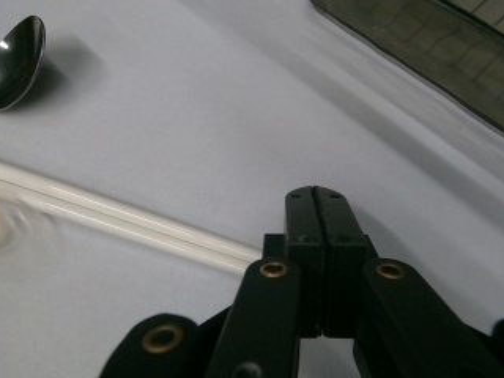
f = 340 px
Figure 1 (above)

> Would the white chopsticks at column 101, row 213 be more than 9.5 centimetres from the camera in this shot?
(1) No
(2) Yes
2
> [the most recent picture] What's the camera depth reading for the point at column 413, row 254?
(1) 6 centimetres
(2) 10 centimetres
2
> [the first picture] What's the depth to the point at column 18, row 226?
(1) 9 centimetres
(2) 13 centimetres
2
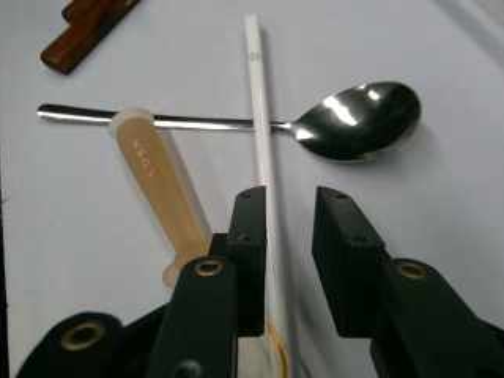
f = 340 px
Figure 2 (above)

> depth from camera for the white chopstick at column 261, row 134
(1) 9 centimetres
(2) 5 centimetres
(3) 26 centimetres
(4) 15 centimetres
4
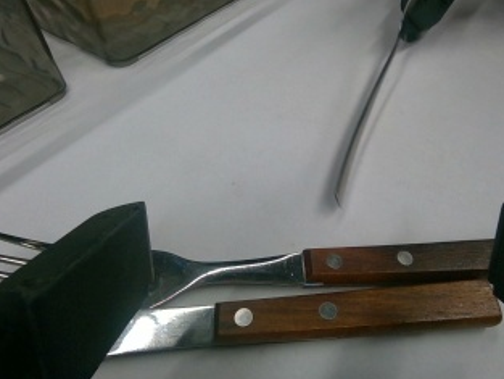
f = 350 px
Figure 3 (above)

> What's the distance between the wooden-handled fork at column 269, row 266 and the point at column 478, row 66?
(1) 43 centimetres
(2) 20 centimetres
2
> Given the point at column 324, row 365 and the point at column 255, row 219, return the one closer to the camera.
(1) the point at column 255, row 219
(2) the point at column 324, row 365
2
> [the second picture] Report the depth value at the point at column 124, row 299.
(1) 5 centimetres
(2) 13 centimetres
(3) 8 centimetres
2
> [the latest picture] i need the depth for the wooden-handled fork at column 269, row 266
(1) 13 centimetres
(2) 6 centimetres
1
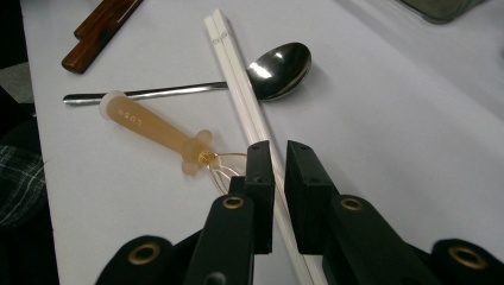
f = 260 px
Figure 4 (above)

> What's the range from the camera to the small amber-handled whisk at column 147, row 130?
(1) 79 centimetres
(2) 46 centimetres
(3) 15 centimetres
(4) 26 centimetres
3
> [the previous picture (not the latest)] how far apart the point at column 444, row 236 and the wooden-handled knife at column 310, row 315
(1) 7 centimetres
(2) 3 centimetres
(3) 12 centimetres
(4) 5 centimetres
1
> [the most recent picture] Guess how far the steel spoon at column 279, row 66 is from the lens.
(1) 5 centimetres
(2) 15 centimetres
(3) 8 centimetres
2
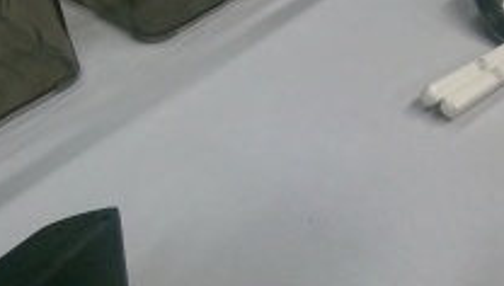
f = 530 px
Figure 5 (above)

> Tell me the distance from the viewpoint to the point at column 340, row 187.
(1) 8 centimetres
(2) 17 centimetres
2
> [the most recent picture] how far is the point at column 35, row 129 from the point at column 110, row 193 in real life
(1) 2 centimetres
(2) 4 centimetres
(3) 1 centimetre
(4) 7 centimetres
2
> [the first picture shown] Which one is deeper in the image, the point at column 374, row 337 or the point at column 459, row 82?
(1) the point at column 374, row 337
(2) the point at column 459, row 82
2
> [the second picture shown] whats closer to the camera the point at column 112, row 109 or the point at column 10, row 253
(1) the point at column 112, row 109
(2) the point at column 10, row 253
2
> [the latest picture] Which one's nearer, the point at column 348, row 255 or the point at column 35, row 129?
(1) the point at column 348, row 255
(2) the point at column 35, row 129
1
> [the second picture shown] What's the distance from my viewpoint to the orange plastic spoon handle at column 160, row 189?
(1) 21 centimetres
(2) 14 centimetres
2
